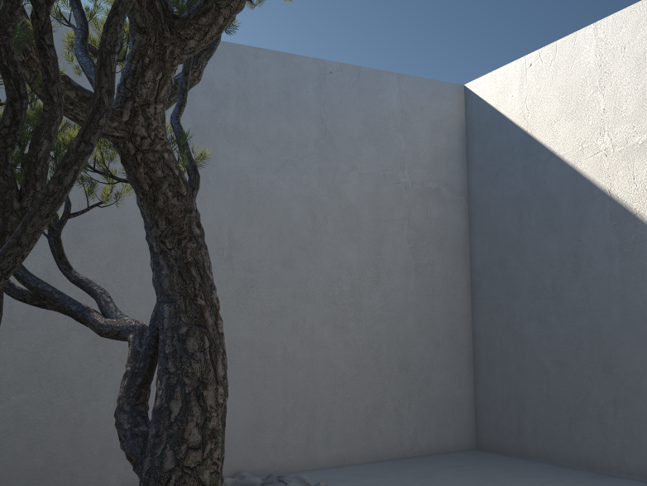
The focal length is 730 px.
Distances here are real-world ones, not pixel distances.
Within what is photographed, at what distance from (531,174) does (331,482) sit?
2.44 meters

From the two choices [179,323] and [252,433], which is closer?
[179,323]

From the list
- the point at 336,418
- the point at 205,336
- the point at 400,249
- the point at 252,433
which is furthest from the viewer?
the point at 400,249

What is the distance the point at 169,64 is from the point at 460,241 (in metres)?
4.31

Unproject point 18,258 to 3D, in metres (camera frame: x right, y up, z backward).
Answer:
(-0.38, -0.02, -0.92)

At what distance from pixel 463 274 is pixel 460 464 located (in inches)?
57.0

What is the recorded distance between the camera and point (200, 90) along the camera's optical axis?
15.3ft

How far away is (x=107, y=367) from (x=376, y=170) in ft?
7.43

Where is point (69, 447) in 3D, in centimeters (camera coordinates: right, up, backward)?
(-141, -113, -402)

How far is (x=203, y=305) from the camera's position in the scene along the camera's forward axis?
1454mm

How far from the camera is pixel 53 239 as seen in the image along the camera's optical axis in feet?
6.28

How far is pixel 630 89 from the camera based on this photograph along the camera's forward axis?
4.32 meters

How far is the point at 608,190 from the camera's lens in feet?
14.5

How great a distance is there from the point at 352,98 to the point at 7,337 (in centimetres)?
272

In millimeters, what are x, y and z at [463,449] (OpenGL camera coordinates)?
(1036, -1520, -5291)

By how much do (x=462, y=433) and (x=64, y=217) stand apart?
13.4ft

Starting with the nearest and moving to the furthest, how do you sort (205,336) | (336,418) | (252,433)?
(205,336) → (252,433) → (336,418)

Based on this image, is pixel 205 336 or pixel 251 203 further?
pixel 251 203

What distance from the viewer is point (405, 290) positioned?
521 cm

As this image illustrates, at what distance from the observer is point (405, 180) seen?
5.32 metres

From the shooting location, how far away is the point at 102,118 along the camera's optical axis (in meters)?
0.87

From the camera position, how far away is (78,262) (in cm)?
417

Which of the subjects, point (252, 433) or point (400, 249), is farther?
point (400, 249)
